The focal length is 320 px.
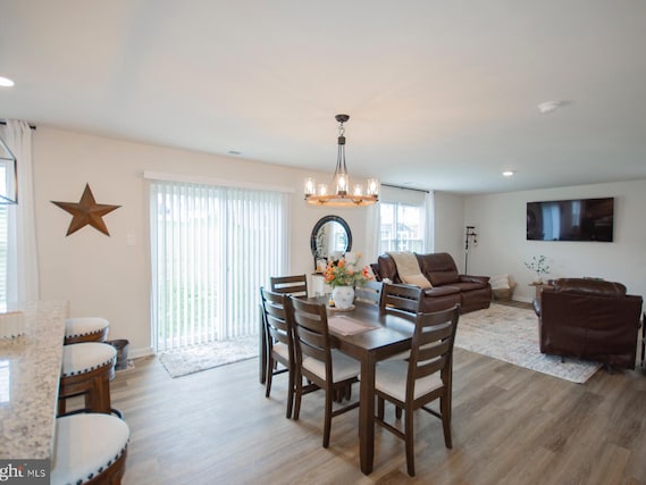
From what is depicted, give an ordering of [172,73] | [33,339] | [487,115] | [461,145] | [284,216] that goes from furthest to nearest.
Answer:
[284,216] > [461,145] > [487,115] > [172,73] > [33,339]

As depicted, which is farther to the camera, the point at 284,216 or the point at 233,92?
the point at 284,216

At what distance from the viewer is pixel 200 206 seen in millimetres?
4087

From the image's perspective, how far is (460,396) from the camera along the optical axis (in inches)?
112

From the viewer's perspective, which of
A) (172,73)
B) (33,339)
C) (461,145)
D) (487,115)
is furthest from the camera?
(461,145)

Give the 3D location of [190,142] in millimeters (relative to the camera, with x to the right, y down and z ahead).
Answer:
(-1461, -1105, 3599)

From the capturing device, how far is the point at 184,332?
4.04 meters

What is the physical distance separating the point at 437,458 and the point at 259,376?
1.80m

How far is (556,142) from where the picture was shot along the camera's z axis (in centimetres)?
332

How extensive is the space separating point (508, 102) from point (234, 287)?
12.1 feet

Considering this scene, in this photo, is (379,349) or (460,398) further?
(460,398)

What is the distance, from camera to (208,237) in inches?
164

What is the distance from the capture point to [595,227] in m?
5.81

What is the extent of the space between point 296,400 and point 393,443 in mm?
759

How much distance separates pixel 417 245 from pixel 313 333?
5331 millimetres

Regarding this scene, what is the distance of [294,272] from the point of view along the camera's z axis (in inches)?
194

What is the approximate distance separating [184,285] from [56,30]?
2.88 meters

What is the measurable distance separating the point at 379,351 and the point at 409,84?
5.70ft

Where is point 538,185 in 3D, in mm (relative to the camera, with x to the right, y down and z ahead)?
(4248, -1116, 6127)

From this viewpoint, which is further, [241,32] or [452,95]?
[452,95]

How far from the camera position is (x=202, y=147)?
378 cm

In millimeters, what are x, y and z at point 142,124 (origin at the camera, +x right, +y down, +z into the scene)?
(-1665, -1094, 3032)

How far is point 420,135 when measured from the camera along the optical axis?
10.5 ft
